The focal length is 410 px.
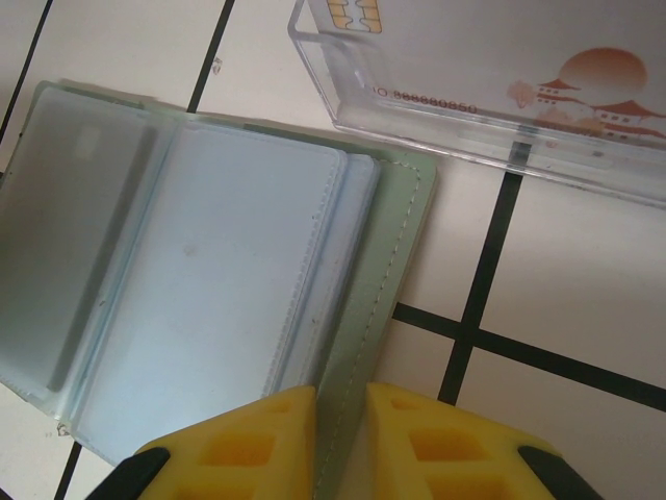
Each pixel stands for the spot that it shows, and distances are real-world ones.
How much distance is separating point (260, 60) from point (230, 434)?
0.105 m

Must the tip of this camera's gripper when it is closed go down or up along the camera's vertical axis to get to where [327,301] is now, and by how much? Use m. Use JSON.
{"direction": "up", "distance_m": 0.023}

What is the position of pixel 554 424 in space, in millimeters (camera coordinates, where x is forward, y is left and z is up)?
(80, -44, -34)

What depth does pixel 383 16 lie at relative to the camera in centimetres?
7.7

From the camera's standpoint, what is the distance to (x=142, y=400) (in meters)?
0.110

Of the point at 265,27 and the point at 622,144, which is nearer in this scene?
the point at 622,144

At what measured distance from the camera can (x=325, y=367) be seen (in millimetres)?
97

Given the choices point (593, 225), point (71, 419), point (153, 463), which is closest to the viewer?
point (153, 463)

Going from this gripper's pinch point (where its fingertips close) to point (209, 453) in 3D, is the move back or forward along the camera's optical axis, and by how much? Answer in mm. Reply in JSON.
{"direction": "back", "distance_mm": 27}

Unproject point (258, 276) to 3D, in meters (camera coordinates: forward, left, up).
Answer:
(0.103, 0.019, -0.006)

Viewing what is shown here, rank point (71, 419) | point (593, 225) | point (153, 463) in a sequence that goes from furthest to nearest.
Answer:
point (71, 419), point (593, 225), point (153, 463)

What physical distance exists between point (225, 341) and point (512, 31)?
8.9 centimetres

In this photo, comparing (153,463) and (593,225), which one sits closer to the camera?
(153,463)

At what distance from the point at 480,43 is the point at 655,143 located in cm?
3.6

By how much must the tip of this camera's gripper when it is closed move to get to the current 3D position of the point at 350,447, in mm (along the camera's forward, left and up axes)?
(1, -2, -10)

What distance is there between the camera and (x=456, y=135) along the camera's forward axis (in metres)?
0.097

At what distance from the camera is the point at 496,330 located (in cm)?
8.7

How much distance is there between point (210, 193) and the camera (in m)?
0.113

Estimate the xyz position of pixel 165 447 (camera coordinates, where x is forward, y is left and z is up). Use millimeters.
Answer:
(65, 27, -31)

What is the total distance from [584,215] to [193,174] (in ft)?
0.322

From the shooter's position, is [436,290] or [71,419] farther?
[71,419]

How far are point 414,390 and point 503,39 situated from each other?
2.80 inches

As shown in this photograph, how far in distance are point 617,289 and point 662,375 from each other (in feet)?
0.056

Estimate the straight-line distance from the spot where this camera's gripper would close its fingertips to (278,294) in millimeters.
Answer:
30

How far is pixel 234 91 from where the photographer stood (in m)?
0.126

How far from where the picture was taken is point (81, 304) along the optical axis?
123 mm

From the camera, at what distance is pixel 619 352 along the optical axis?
7.8cm
